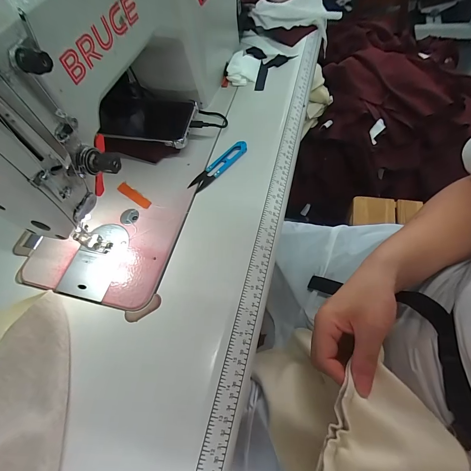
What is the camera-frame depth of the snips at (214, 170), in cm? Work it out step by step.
Edge pixels: (188, 188), (242, 141)
Actual span across the line of sight ≈ 10.0 cm
Span in the image = sqrt((242 - 188)^2 + (188 - 141)^2) = 72 px
Focal length ≈ 280 px
Distance = focal length * actual span / span in the image = 280 * 10.0 / 72 = 38.9 cm
